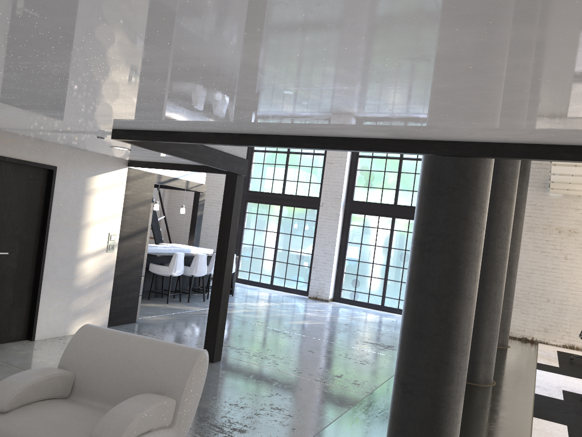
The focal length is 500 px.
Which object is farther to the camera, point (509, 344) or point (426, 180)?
point (509, 344)

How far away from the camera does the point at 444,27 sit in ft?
4.68

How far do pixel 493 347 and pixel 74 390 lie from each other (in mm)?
5058

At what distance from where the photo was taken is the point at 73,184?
6031 mm

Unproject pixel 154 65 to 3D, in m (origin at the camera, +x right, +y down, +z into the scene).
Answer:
(-0.59, -0.69, 2.17)

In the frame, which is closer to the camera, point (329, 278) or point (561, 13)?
point (561, 13)

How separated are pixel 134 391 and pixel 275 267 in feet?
32.8

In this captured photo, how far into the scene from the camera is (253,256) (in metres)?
13.5

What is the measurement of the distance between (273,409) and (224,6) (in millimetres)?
3874

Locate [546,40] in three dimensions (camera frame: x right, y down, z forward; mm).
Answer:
(723, -526, 1426)

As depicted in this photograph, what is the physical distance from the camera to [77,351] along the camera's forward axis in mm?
3462

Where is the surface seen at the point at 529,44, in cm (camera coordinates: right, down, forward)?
(70, -53, 147)

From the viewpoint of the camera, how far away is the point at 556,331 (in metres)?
9.95

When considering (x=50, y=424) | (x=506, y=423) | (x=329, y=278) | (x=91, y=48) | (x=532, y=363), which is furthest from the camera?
(x=329, y=278)

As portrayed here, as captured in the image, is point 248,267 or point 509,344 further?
point 248,267

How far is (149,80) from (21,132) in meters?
3.46

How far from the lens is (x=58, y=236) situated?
234 inches

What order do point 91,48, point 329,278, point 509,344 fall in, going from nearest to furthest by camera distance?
point 91,48
point 509,344
point 329,278

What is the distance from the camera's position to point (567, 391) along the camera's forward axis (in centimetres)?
656

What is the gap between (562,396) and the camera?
248 inches

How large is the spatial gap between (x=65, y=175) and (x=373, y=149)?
4.22 m

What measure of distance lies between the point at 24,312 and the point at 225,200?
2.61 m

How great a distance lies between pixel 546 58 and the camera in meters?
1.55
